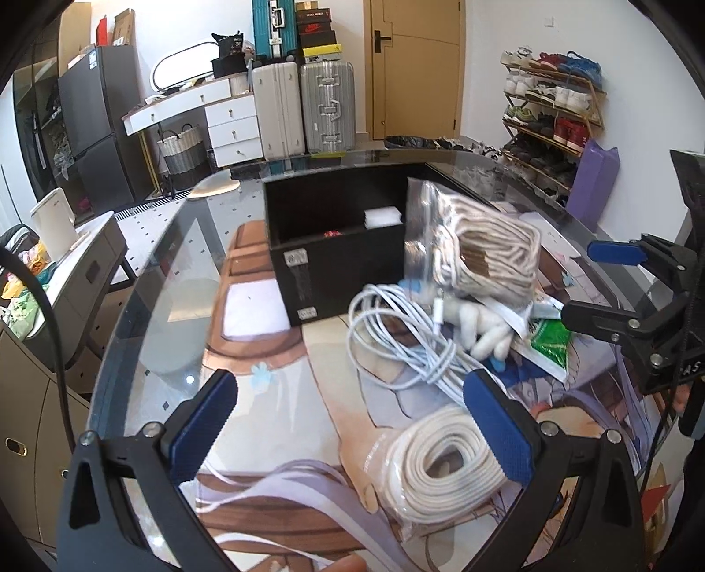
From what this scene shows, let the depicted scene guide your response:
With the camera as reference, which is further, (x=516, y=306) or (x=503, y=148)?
(x=503, y=148)

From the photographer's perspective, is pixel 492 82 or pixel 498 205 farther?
pixel 492 82

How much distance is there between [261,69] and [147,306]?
1.712m

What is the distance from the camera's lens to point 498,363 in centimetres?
16.3

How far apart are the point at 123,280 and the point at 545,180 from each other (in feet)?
7.705

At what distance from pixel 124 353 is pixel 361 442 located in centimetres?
22.4

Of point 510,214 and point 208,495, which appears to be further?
point 510,214

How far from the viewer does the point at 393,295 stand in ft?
0.565

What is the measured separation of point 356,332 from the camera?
0.589ft

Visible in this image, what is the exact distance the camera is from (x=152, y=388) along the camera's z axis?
16.2 cm

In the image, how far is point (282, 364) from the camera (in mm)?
178

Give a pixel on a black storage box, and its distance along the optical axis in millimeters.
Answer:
(335, 264), 173 millimeters

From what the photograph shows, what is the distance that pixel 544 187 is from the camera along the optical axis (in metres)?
1.298

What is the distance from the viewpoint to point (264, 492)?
11.5 centimetres

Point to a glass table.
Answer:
(146,317)

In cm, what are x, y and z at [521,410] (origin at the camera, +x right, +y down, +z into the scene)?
(5.7, 3.9, 7.1)

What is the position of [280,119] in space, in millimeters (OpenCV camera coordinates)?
(-461, -1126, 1450)

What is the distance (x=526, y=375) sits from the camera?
16.1cm

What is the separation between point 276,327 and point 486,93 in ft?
8.198
